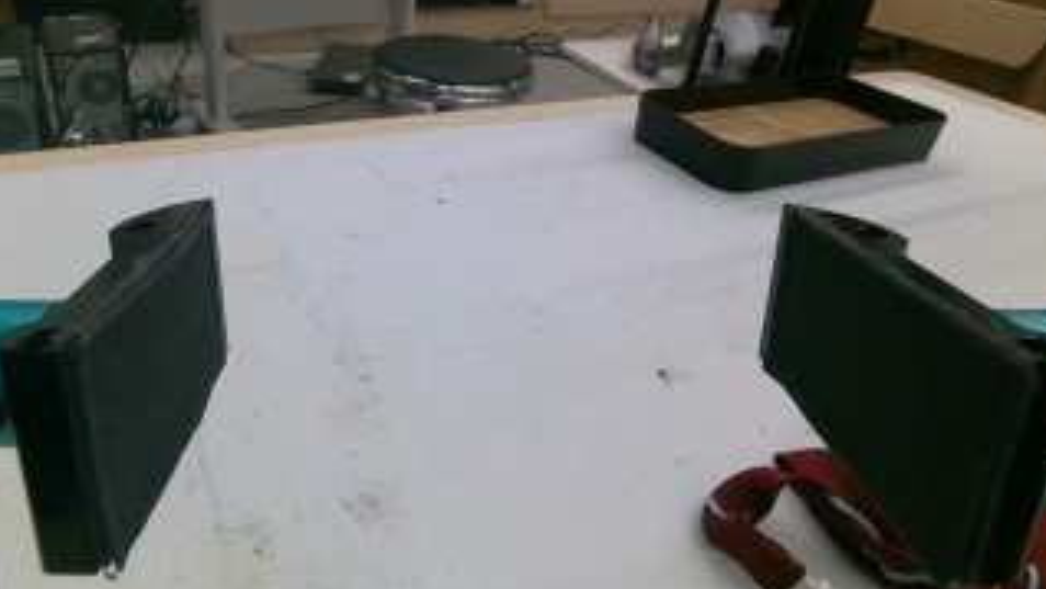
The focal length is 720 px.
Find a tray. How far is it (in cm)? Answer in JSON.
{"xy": [731, 146], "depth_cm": 40.8}
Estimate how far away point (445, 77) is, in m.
1.249
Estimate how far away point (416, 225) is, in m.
0.364
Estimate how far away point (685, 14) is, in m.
3.273
